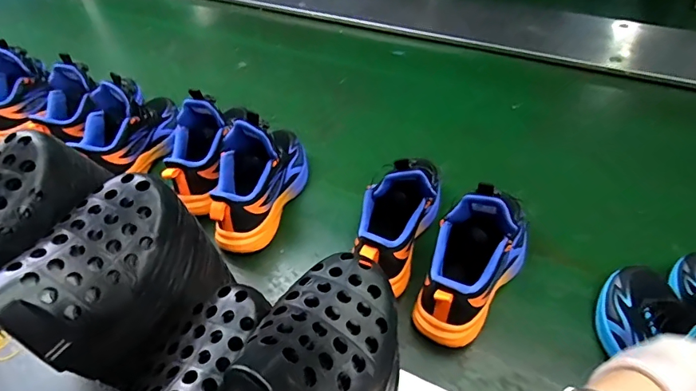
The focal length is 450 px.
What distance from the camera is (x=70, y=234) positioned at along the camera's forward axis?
0.342m

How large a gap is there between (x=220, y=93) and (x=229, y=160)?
1.313 feet

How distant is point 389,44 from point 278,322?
0.978m

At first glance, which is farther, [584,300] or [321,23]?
[321,23]

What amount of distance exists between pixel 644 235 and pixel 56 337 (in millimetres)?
748

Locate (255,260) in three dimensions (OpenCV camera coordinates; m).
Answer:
(-0.134, 0.093, 0.643)

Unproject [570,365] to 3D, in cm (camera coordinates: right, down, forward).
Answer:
(25.6, 19.5, 51.6)

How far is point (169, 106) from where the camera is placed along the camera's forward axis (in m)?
0.864

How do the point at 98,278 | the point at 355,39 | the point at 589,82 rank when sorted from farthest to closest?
the point at 355,39, the point at 589,82, the point at 98,278

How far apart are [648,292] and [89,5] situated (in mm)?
2152

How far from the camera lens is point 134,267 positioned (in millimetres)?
352

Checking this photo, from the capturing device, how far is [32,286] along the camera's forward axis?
0.307 metres

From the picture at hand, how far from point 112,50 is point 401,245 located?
6.373 feet

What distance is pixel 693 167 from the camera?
83.0cm

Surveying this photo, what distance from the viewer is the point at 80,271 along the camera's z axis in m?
0.329

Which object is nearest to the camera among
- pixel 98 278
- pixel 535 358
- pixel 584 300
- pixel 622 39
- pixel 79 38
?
pixel 98 278

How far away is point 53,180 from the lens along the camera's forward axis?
368mm

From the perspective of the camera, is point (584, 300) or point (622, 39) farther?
point (622, 39)

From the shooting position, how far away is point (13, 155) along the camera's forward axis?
35.5 cm

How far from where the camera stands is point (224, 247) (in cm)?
63.3

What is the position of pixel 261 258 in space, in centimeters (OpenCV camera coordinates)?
(-12.5, 9.1, 64.6)

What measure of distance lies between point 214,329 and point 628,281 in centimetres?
48.0

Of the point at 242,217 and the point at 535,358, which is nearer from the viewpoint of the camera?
the point at 535,358
